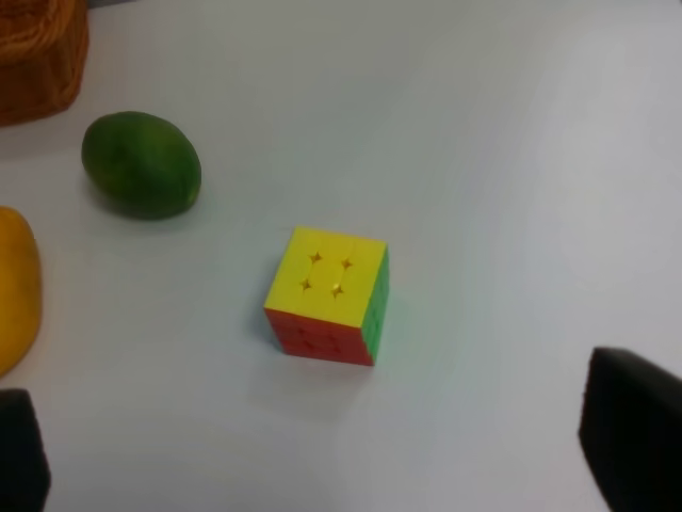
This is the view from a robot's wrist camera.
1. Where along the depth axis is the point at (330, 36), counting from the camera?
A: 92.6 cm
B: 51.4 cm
B
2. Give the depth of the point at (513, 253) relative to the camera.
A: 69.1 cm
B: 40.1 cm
B
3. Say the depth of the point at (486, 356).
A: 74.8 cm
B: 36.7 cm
B
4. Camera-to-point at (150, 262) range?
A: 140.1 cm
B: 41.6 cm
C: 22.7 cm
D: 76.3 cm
B
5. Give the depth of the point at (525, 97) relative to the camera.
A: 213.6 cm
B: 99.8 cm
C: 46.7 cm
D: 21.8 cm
C
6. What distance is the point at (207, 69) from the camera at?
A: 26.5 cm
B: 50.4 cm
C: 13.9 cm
B
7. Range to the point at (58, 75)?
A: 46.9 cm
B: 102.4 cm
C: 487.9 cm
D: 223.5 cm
A
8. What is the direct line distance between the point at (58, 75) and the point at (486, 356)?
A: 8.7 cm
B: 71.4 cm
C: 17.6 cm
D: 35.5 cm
D
